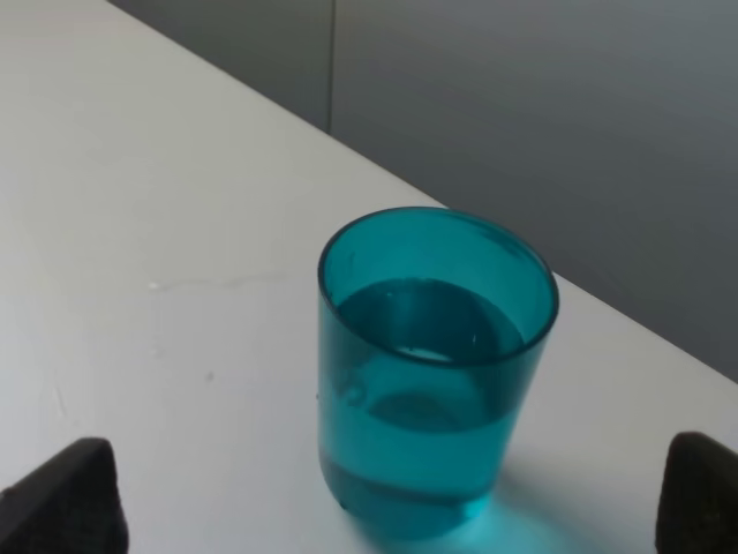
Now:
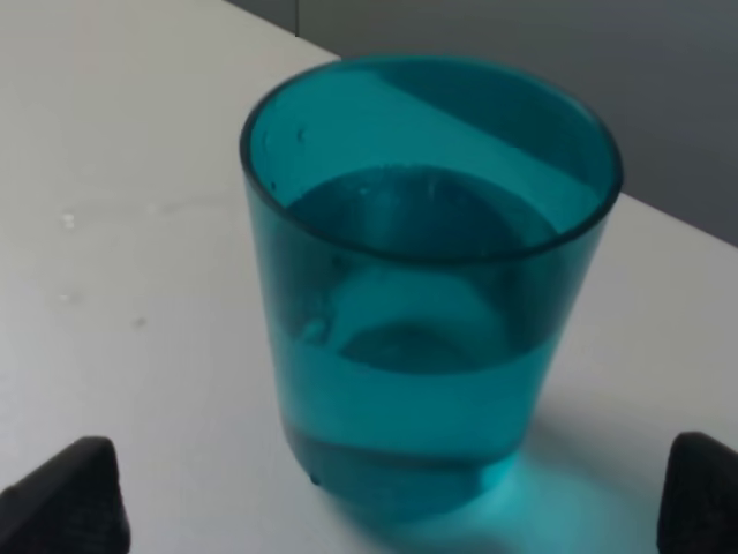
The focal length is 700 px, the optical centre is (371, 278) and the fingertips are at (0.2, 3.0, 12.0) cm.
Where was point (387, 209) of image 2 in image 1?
[406, 308]
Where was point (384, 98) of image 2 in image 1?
[411, 234]
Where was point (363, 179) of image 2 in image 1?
[390, 286]
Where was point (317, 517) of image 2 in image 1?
[342, 534]
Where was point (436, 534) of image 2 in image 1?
[427, 553]
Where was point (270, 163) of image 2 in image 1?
[332, 279]
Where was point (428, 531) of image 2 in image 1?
[422, 549]
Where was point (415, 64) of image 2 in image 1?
[434, 213]
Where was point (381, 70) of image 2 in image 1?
[409, 217]
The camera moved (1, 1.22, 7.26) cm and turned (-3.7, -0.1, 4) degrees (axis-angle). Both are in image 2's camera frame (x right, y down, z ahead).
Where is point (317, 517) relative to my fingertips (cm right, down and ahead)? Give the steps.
Same point in image 1: (342, 534)
Lens distortion: small
Corrected for the turn = (342, 534) rotated by (3.7, 0.1, -4) degrees = (360, 485)
Shift in x = 360 - 317 = 43 px
Pixels from centre = 360 - 371 = -11 px
Depth = (focal length · move right - pixels from centre · move ahead) / shift = (700 · 1 - (-11) · 7.26) / 43 = (700 - (-79.86)) / 43 = 779.86 / 43 = 18.1 cm
Right of the camera = (x - centre x) · depth / focal length = (317 - 371) · 18.1 / 700 = -1.4 cm
Down from the camera = (y - centre y) · depth / focal length = (517 - 278) · 18.1 / 700 = 6.2 cm
From the fingertips = (right, down, depth) - fingertips = (-1.4, 6.2, 18.1) - (0.2, 3.0, 12.0) = (-1.6, 3.2, 6.1) cm
Between the fingers? no
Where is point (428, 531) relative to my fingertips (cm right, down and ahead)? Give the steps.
Same point in image 1: (422, 549)
Lens distortion: small
Corrected for the turn = (422, 549) rotated by (3.7, 0.1, -4) degrees = (439, 494)
Shift in y = 494 - 531 = -37 px
Pixels from centre = 494 - 278 = 216 px
Depth = (focal length · move down - pixels from centre · move ahead) / shift = (700 · 1.22 - 216 · 7.26) / (-37) = (854 - 1568.16) / (-37) = -714.16 / (-37) = 19.3 cm
Right of the camera = (x - centre x) · depth / focal length = (428 - 371) · 19.3 / 700 = 1.6 cm
Down from the camera = (y - centre y) · depth / focal length = (531 - 278) · 19.3 / 700 = 7.0 cm
From the fingertips = (right, down, depth) - fingertips = (1.6, 7.0, 19.3) - (0.2, 3.0, 12.0) = (1.4, 4.0, 7.3) cm
Between the fingers? no
